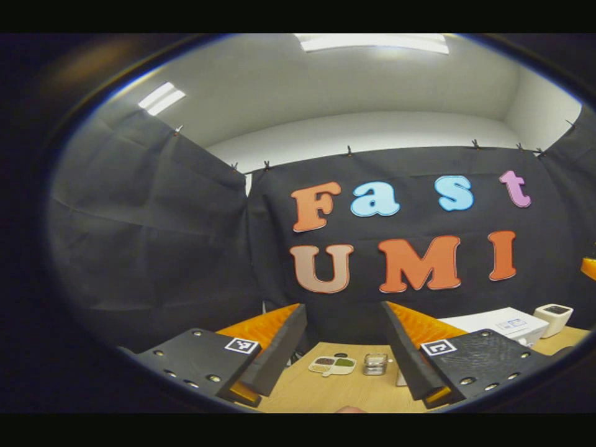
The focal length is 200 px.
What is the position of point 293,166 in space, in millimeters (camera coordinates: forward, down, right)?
(1162, -389, -35)

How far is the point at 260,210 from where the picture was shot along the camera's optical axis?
1.19m

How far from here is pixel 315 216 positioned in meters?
1.02

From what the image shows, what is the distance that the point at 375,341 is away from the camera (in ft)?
2.46

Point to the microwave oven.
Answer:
(502,323)

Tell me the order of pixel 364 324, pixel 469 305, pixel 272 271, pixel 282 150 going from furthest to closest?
1. pixel 282 150
2. pixel 272 271
3. pixel 364 324
4. pixel 469 305

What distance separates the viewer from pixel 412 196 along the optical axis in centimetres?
78.3

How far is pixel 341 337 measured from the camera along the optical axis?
0.83 meters

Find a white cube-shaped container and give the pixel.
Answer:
(552, 318)

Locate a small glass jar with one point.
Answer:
(375, 364)

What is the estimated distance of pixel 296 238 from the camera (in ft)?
3.40

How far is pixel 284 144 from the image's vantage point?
71.72 inches

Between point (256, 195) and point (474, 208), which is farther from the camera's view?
point (256, 195)

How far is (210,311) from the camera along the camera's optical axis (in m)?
0.82

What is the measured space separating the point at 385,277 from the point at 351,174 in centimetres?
61.2

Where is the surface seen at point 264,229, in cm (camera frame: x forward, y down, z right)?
(115.7, 3.8, -19.7)

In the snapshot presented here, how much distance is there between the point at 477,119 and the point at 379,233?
1.85 meters

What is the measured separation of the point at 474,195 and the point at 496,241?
264 mm

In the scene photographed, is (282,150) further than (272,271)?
Yes

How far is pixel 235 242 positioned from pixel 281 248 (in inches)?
11.08
